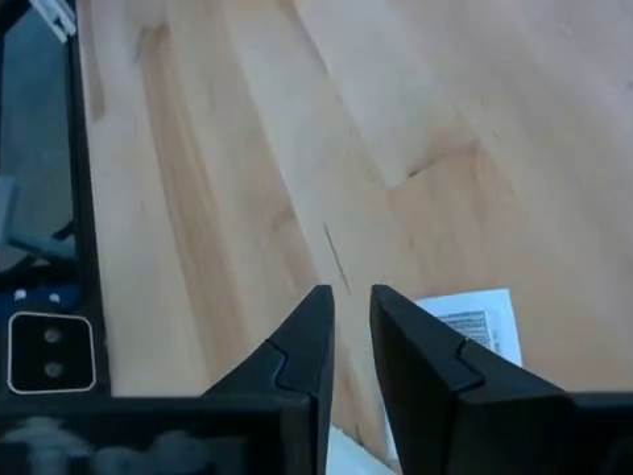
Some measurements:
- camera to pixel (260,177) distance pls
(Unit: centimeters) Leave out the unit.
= 23.2
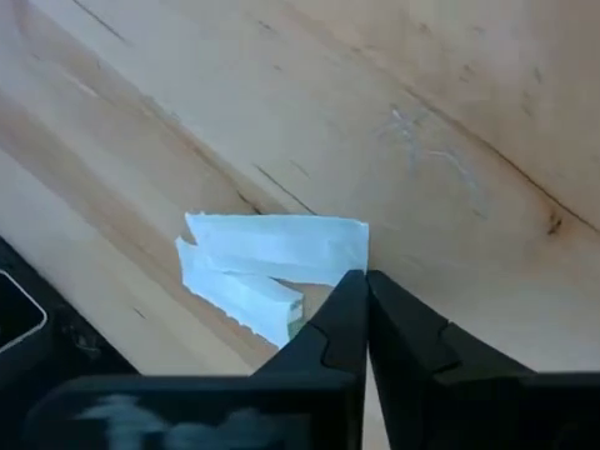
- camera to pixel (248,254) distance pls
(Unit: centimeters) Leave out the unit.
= 12.6
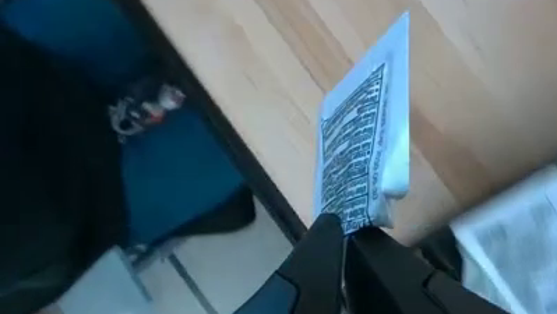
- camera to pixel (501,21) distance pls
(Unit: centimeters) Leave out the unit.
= 17.5
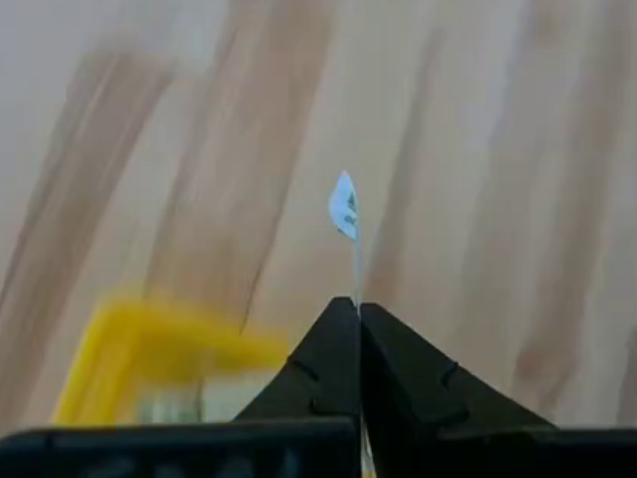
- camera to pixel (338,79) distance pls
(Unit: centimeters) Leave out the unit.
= 20.9
